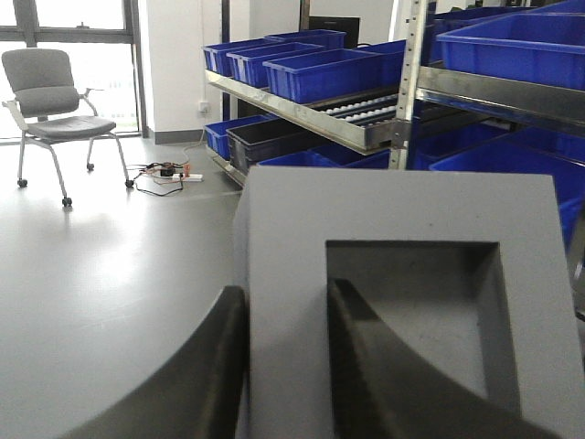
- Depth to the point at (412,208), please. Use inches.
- 4.9 in
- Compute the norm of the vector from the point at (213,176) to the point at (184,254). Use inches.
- 45.8 in
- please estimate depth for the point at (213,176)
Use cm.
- 333.6 cm
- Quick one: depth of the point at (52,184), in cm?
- 309.8 cm
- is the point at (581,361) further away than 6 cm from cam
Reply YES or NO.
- YES
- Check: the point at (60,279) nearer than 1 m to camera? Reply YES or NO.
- NO
